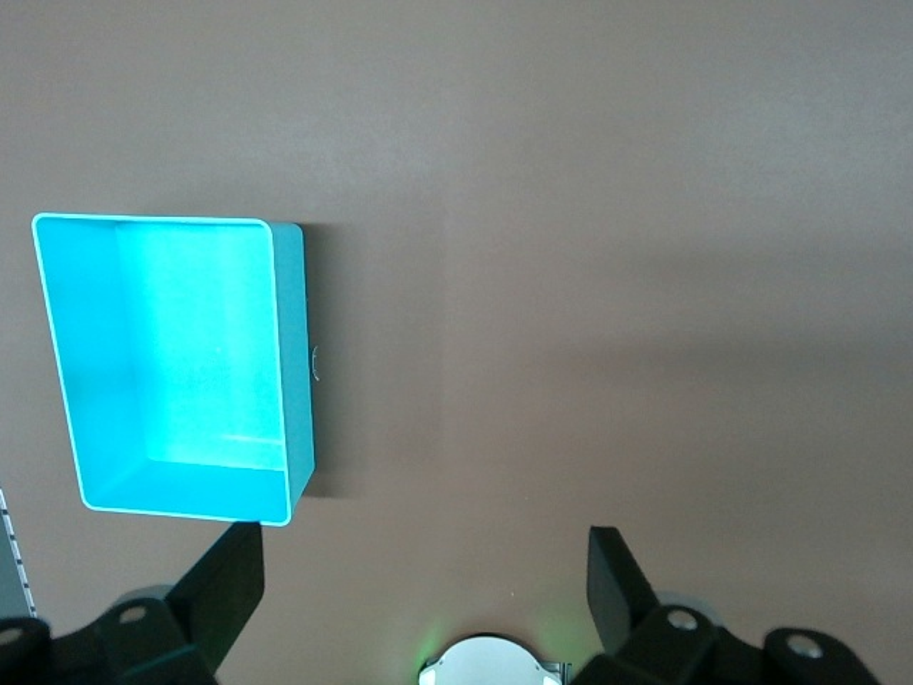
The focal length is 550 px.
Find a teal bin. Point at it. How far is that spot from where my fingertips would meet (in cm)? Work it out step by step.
Where the fingertips would meet: at (426, 557), depth ≈ 16.4 cm
Teal bin: at (179, 314), depth ≈ 64.4 cm
Ahead = object depth − fingertip depth = 64.4 − 16.4 = 48.0 cm
Right of the fingertips ≈ -32.0 cm
Down from the fingertips ≈ -10.2 cm
Distance = √(ahead² + right² + down²) = √(48.0² + (-32.0)² + (-10.2)²) = 58.6 cm
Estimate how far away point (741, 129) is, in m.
0.538
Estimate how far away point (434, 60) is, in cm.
54.8
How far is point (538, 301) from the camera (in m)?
0.601
